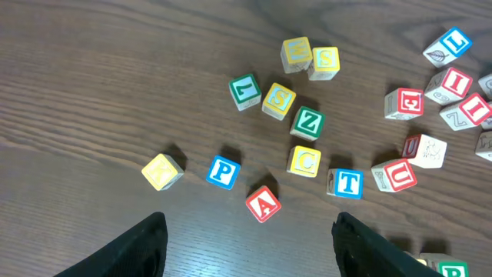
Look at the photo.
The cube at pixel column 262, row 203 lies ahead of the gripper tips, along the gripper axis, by 142 mm.
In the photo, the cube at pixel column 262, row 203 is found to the right of the gripper.
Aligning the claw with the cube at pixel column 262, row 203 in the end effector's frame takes 16 mm right and 110 mm down.
